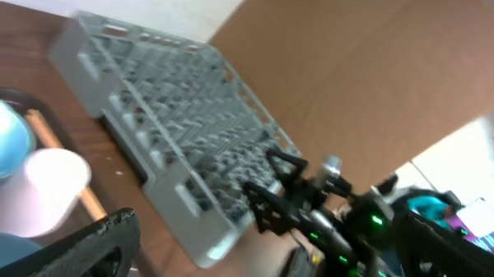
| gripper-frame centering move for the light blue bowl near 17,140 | 283 millimetres left / 72 millimetres down |
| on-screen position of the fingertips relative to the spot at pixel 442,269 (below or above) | above |
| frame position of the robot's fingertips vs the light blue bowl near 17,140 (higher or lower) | lower |
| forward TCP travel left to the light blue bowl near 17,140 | 194 millimetres |
